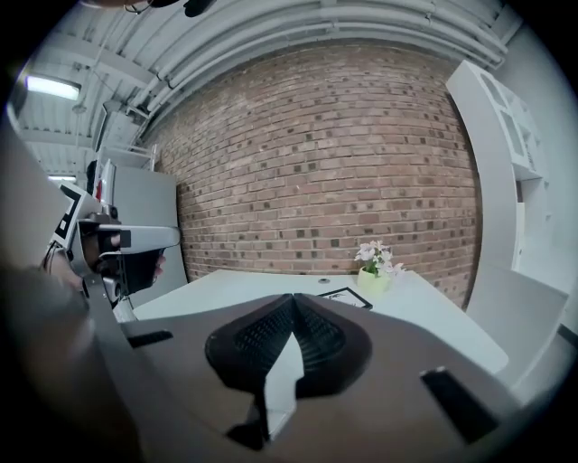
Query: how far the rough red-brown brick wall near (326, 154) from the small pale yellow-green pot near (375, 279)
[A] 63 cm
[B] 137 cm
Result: [A] 63 cm
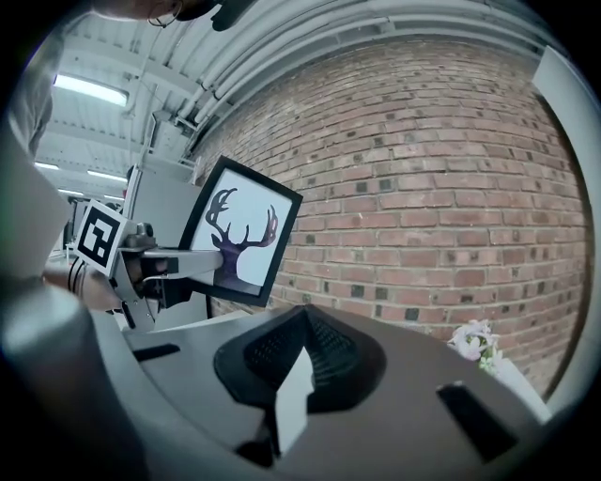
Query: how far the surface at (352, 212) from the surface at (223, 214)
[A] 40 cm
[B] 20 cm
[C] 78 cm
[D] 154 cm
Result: [A] 40 cm
